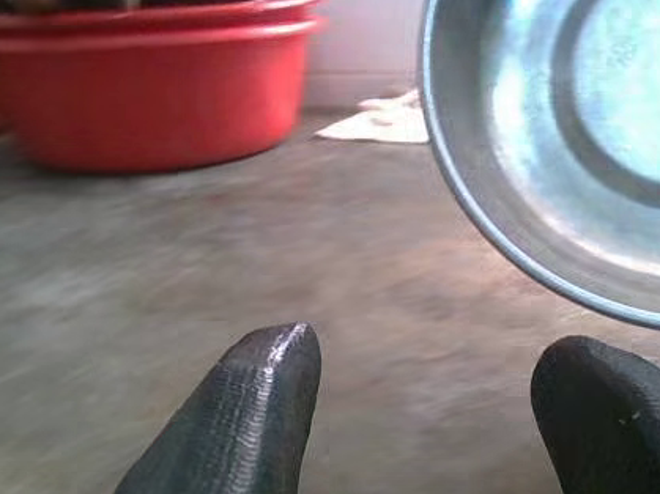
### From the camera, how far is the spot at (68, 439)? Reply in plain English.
Measured from the camera, the spot at (68, 439) is 173 mm away.

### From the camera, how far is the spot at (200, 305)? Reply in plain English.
Measured from the camera, the spot at (200, 305) is 246 mm away.

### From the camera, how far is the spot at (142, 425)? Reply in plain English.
Measured from the camera, the spot at (142, 425) is 176 mm away.

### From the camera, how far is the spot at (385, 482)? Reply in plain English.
Measured from the camera, the spot at (385, 482) is 148 mm away.

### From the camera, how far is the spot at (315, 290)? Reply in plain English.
Measured from the camera, the spot at (315, 290) is 254 mm away.

